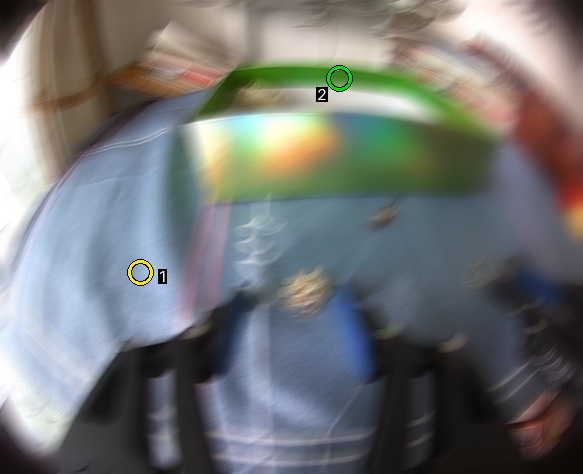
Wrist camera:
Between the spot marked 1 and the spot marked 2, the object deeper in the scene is the spot marked 2.
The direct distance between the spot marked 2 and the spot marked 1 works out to 331 millimeters.
